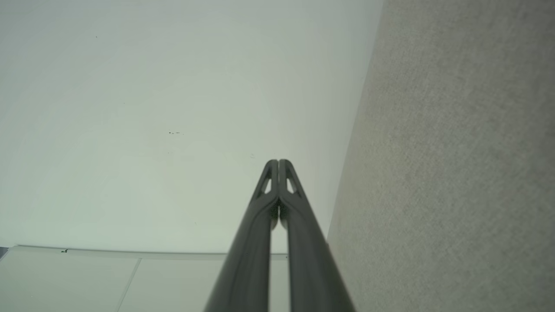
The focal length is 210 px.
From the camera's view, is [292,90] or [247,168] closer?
[292,90]

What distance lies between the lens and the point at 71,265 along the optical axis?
0.833 metres

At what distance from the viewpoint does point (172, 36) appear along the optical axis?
513 mm

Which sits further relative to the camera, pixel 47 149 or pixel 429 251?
pixel 47 149

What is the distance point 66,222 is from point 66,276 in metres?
0.233

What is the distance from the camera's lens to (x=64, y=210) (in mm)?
859

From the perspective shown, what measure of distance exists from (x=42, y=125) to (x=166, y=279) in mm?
698

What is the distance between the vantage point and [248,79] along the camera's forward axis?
0.573 metres

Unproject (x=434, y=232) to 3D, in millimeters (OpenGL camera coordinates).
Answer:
(135, -67, -175)

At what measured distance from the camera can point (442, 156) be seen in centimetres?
16.8

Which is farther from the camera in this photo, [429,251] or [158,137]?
[158,137]

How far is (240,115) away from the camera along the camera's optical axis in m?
0.633

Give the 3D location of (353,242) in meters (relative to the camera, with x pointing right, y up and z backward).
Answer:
(0.131, -0.151, -0.355)

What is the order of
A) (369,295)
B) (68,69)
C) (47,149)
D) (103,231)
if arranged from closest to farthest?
1. (369,295)
2. (68,69)
3. (47,149)
4. (103,231)

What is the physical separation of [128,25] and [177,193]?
1.835ft

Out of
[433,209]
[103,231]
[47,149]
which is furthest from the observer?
[103,231]

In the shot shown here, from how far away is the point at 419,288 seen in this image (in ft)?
0.632

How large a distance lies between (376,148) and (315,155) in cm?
43.5

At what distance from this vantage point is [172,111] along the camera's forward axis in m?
0.622

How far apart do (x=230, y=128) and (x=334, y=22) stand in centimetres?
40.0

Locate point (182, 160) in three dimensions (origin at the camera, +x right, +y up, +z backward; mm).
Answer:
(-320, -21, -720)

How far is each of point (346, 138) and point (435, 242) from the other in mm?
516

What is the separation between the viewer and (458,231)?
0.153 metres
